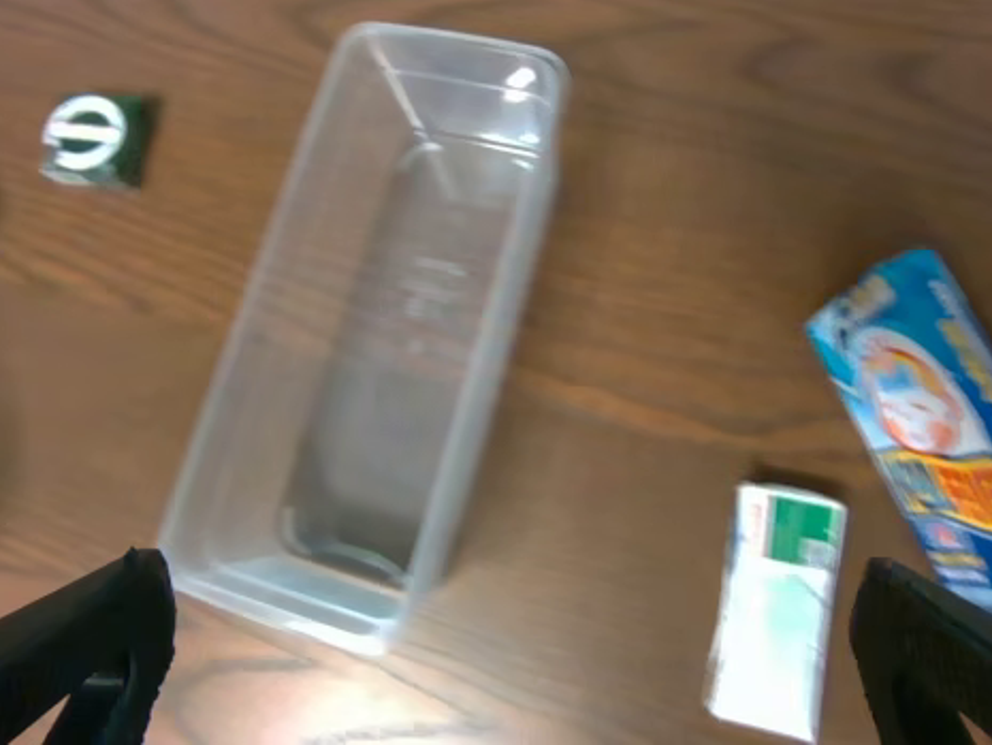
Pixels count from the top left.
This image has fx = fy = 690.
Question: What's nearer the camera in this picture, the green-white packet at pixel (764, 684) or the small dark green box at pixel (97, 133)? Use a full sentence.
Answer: Looking at the green-white packet at pixel (764, 684) and the small dark green box at pixel (97, 133), the camera sits closer to the green-white packet.

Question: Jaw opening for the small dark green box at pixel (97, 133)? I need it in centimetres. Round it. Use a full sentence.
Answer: Measured across, the small dark green box at pixel (97, 133) comes to 7 cm.

